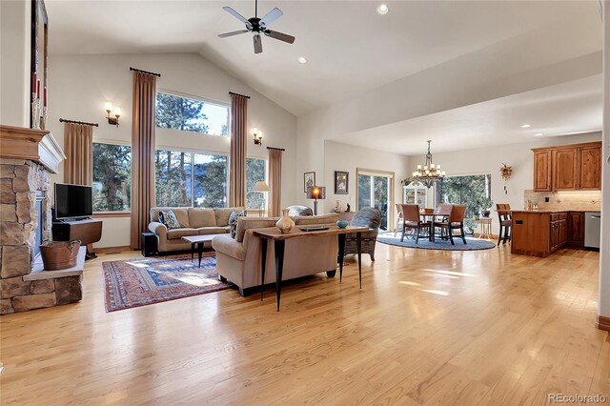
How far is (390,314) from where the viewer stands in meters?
2.73

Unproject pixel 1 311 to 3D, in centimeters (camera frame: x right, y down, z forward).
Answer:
(-282, 101, 267)

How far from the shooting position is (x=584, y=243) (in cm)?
654

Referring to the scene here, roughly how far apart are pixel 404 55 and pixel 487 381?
5228 mm

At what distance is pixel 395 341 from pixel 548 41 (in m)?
4.84

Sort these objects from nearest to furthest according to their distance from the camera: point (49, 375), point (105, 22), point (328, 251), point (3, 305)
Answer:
point (49, 375)
point (3, 305)
point (328, 251)
point (105, 22)

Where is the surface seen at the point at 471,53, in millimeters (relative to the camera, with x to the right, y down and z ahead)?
(2877, -2580, 4969)

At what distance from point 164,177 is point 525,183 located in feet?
31.2

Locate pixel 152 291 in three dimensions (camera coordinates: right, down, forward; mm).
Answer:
(-1790, 1032, 3361)

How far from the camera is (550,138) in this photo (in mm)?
7512

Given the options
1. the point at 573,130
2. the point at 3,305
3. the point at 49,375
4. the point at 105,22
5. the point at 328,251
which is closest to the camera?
the point at 49,375

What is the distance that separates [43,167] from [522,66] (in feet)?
22.5

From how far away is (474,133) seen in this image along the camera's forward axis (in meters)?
7.15

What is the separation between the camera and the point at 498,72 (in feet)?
15.4

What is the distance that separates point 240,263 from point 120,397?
172 cm

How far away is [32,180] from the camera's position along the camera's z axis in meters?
2.95

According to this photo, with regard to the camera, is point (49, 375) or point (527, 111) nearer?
point (49, 375)

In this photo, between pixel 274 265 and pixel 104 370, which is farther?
pixel 274 265

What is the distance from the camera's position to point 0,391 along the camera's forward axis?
1.61 meters

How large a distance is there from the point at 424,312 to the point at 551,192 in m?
7.13

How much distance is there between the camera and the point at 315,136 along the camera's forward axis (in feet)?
27.0

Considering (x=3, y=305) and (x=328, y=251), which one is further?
(x=328, y=251)

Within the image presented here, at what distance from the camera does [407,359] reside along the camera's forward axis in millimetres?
1963
